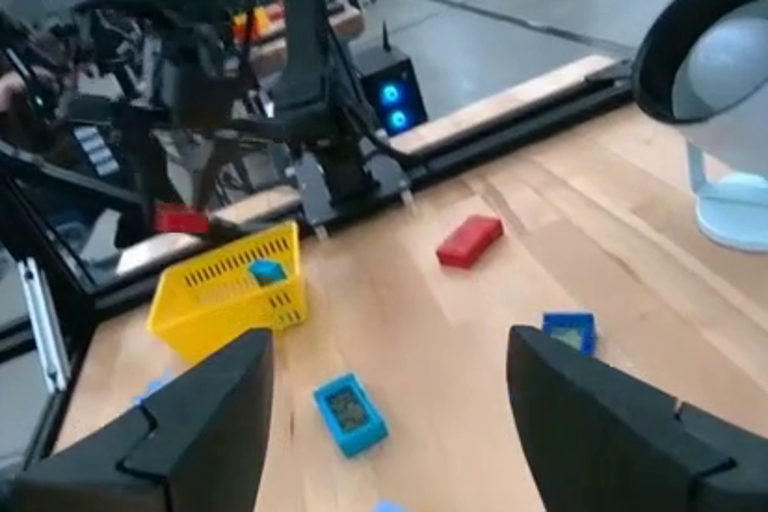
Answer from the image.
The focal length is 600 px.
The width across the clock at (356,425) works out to 3.6 cm.
